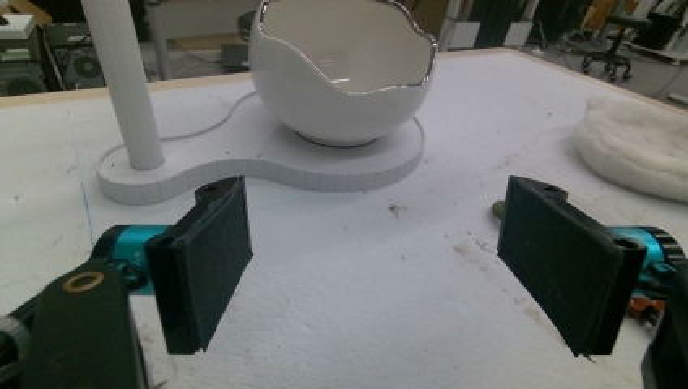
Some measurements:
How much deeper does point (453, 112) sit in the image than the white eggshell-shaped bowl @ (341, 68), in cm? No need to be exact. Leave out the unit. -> 11
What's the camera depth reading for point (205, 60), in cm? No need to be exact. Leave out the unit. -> 217
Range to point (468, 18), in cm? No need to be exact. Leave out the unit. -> 225
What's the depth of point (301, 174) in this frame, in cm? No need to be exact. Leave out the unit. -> 24
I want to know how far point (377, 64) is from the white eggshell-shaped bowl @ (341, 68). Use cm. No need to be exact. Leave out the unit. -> 3
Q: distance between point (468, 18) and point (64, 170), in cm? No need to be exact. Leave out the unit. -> 251
